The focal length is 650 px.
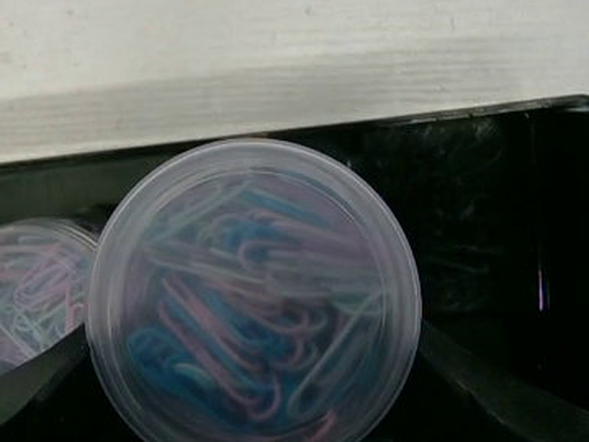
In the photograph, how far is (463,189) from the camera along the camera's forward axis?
0.706ft

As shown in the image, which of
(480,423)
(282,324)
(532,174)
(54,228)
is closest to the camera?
(480,423)

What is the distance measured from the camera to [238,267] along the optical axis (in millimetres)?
110

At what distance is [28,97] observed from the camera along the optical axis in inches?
8.67

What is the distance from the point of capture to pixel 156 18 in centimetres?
21.5

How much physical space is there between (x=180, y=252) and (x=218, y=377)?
0.022m

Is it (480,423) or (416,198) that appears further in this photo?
(416,198)

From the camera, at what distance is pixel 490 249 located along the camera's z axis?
8.58 inches

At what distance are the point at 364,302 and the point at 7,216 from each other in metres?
0.161

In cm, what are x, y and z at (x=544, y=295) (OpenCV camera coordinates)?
(8.2, 2.4, 21.4)

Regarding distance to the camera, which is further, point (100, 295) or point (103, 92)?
point (103, 92)

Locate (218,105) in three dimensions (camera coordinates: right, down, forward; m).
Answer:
(-0.026, -0.039, 0.218)

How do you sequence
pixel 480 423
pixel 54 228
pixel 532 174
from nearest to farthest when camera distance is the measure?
pixel 480 423 → pixel 54 228 → pixel 532 174

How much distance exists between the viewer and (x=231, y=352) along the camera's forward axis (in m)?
0.110

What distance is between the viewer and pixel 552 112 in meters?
0.183

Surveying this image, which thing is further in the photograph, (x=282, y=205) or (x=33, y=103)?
(x=33, y=103)

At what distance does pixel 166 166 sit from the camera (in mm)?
113

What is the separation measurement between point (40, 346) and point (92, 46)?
0.102 m

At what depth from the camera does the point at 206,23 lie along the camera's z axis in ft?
0.703

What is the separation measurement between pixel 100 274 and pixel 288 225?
0.112 feet

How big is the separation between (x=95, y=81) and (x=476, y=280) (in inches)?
5.77

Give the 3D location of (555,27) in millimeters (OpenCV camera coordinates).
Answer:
(84, -62, 210)
